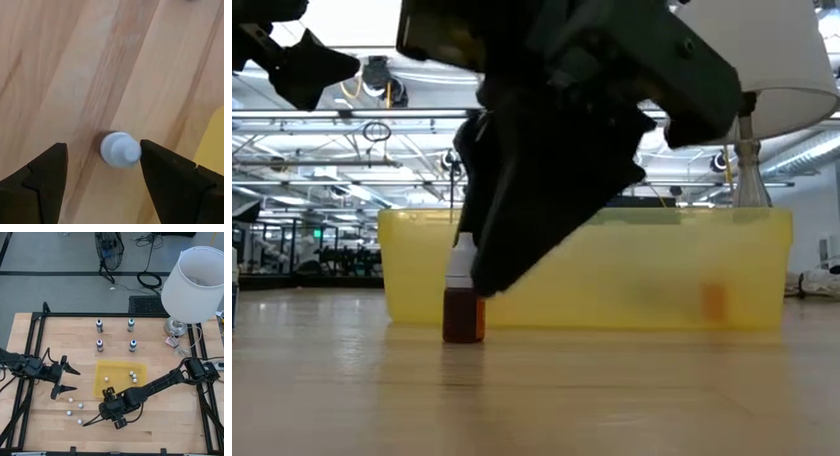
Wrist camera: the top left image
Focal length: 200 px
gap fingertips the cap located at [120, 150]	2.3 centimeters
